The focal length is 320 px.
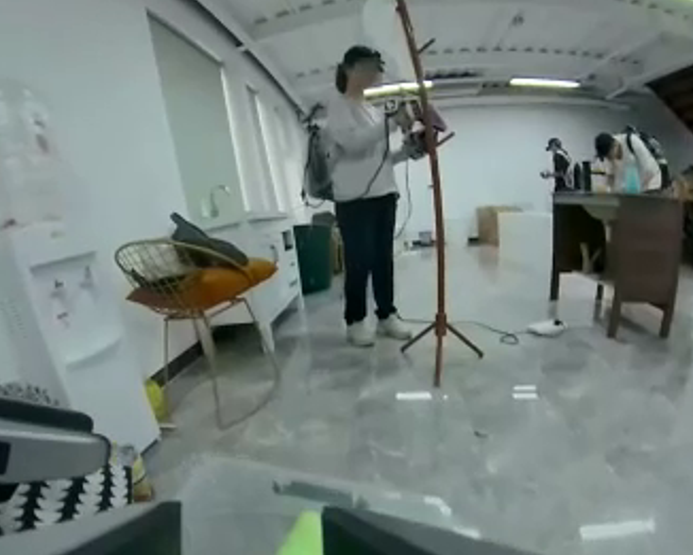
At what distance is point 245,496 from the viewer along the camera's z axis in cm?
49.9

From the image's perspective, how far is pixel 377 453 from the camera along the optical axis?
930 millimetres

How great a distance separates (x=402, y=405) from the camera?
3.957 feet

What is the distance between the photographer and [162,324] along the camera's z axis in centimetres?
153.1

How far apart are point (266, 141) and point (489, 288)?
308.0 cm

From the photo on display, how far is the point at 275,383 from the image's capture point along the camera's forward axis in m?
1.426

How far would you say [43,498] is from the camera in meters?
0.234

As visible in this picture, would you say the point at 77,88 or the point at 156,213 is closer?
the point at 77,88

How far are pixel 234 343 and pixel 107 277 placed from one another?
4.009 feet

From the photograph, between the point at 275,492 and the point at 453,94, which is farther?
the point at 453,94

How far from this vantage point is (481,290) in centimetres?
287.0

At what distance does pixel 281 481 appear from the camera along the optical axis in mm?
494

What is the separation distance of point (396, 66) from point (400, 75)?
0.276 meters

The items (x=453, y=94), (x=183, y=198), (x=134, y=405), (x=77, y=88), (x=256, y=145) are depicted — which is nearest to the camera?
(x=134, y=405)

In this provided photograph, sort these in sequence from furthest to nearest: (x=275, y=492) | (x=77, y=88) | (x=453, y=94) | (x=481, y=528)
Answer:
(x=453, y=94)
(x=77, y=88)
(x=481, y=528)
(x=275, y=492)

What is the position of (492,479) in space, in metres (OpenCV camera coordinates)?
(0.442, 0.532, 0.803)

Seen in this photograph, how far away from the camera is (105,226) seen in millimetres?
1202

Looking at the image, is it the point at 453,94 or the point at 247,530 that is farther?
the point at 453,94

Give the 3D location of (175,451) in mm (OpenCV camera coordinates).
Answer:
(-588, 611, 920)

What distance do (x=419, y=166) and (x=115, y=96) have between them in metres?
5.330

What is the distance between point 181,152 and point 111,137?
2.939 feet

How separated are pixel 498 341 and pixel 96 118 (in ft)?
7.575

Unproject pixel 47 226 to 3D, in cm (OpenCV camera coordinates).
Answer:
(-80.1, -19.2, 67.0)
